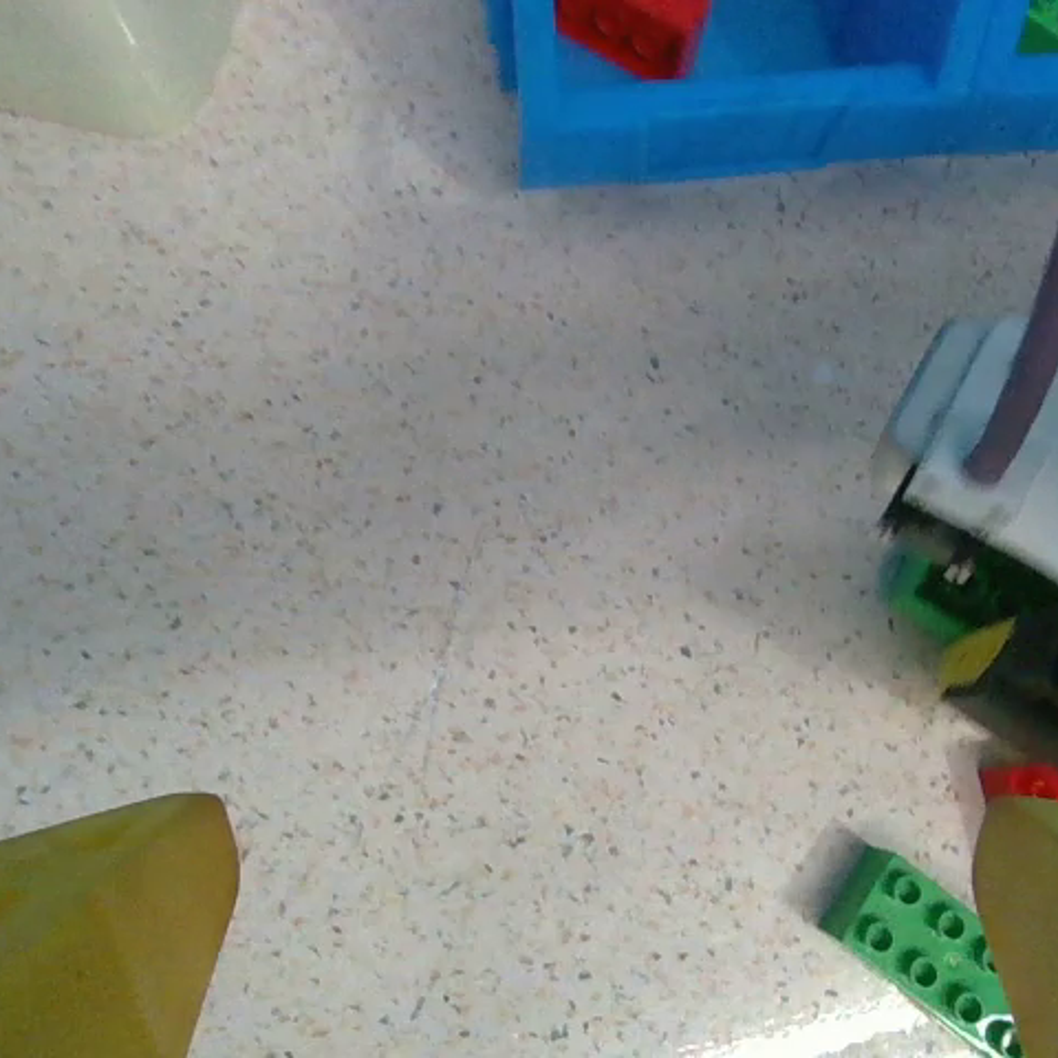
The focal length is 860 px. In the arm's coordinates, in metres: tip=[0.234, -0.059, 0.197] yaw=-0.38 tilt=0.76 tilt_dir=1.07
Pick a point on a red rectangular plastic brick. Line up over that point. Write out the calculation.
Red rectangular plastic brick: pixel (649, 38)
Going straight down, the gripper lands at: (534, 795)
Offset right in the picture ≈ 0.036 m
Offset up in the picture ≈ 0.275 m
Picture right, in the arm's axes = (cos(yaw), sin(yaw)) = (cos(-0.38), sin(-0.38)) = (0.929, -0.371)
Picture up, in the arm's axes = (-sin(yaw), cos(yaw)) = (0.371, 0.929)
Move = offset right × picture right + offset up × picture up = 0.036 × (0.929, -0.371) + 0.275 × (0.371, 0.929) = (0.135, 0.242) m
Goal = tip + move = (0.234, -0.059) + (0.135, 0.242) = (0.369, 0.183) m
Distance to move = √(0.135² + 0.242²) = 0.277 m
Lined up to begin with (within 0.02 m)? 0.277 ≥ 0.02, so no
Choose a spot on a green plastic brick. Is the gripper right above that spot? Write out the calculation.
Green plastic brick: pixel (889, 915)
Going straight down, the gripper lands at: (534, 795)
Offset right in the picture ≈ 0.107 m
Offset up in the picture ≈ -0.034 m
Picture right, in the arm's axes = (cos(yaw), sin(yaw)) = (cos(-0.38), sin(-0.38)) = (0.929, -0.371)
Picture up, in the arm's axes = (-sin(yaw), cos(yaw)) = (0.371, 0.929)
Move = offset right × picture right + offset up × picture up = 0.107 × (0.929, -0.371) + (-0.034) × (0.371, 0.929) = (0.087, -0.071) m
Goal = tip + move = (0.234, -0.059) + (0.087, -0.071) = (0.321, -0.130) m
Distance to move = √(0.087² + (-0.071)²) = 0.112 m
Lined up (within 0.02 m)? 0.112 ≥ 0.02, so no
